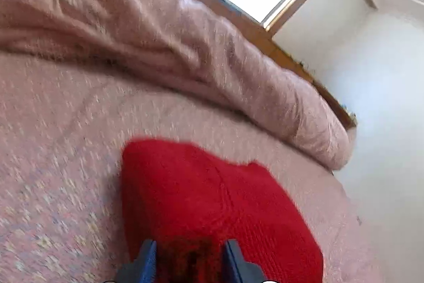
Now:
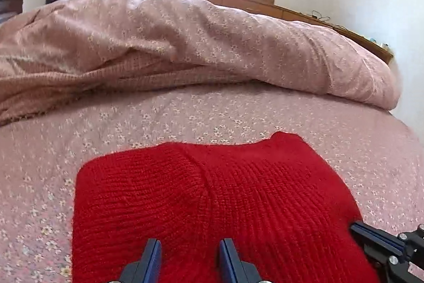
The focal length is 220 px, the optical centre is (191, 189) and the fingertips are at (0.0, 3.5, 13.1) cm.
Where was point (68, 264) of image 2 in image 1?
[94, 221]
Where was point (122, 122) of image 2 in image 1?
[136, 105]
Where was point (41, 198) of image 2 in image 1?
[63, 149]
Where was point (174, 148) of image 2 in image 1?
[197, 149]
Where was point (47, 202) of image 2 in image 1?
[68, 155]
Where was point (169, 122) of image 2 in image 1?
[174, 122]
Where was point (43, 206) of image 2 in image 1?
[64, 157]
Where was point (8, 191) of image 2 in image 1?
[18, 128]
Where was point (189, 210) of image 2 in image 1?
[206, 208]
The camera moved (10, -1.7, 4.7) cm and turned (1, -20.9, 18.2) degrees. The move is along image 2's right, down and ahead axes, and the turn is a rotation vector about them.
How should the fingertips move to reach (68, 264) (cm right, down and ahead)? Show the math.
In image 1: (94, 221)
Lens distortion: too large to triangulate
Estimated depth ≈ 15.9 cm
Right of the camera ≈ -10.5 cm
Down from the camera ≈ 6.5 cm
Offset = (right, down, depth) − fingertips = (-10.5, 6.5, 15.9) − (0.0, 3.5, 13.1) = (-10.5, 3.0, 2.8) cm
Would the fingertips close on that exact spot? no
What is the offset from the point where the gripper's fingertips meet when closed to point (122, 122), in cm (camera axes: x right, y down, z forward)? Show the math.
In image 1: (136, 105)
Lens distortion: small
Corrected for the turn = (136, 105) rotated by (-1, 20.9, -18.2) degrees = (194, 121)
Disparity in x = 194 − 122 = 72 px
Pixels from centre = 194 − 191 = 3 px
Depth = (focal length × move right − pixels from centre × move ahead) / disparity = (220 × 10 − 3 × 4.7) / 72 = (2200 − 14.1) / 72 = 2185.9 / 72 = 30.4 cm
Right of the camera ≈ -10.1 cm
Down from the camera ≈ -9.8 cm
Offset = (right, down, depth) − fingertips = (-10.1, -9.8, 30.4) − (0.0, 3.5, 13.1) = (-10.1, -13.3, 17.3) cm
Would the fingertips close on that exact spot? no
